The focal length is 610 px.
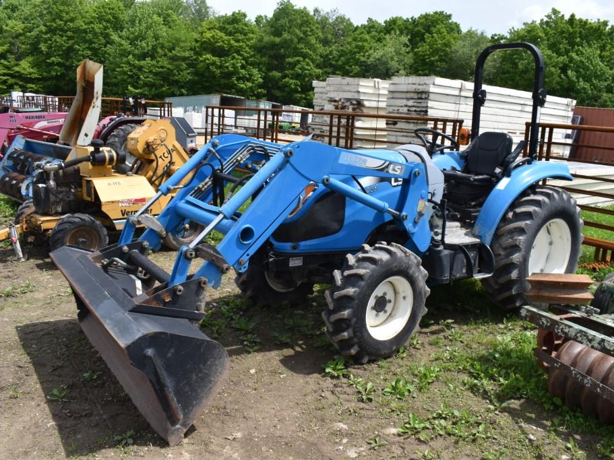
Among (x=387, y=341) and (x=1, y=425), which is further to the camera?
(x=387, y=341)

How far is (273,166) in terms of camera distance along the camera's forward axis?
420 centimetres

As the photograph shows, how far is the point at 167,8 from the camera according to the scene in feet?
250

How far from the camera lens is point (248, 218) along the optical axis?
4.07 metres

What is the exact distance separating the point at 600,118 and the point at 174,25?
41.3 meters

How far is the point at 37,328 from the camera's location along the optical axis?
5258mm

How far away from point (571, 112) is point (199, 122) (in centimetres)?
1564

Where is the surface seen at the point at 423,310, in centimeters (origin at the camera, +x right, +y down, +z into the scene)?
(91, 63, 475)

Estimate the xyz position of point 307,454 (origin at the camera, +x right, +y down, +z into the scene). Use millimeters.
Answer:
(0, 1293, 3487)

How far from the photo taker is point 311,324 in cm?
534

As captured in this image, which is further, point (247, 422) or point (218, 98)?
point (218, 98)

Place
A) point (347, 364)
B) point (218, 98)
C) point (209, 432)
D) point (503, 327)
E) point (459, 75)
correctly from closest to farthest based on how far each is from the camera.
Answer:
point (209, 432), point (347, 364), point (503, 327), point (218, 98), point (459, 75)

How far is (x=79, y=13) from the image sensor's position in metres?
52.1

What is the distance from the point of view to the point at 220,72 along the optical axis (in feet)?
155

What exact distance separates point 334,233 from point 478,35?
53119 millimetres

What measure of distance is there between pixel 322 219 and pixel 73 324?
7.87 feet

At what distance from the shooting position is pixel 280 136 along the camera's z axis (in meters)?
20.4

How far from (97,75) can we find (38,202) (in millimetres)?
2259

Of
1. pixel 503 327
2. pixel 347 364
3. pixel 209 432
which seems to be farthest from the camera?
pixel 503 327

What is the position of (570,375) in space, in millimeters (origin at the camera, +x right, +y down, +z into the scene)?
(1641, 906, 3750)

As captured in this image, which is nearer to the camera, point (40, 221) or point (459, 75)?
point (40, 221)

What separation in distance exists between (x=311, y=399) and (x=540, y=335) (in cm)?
165

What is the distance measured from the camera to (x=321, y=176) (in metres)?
4.44
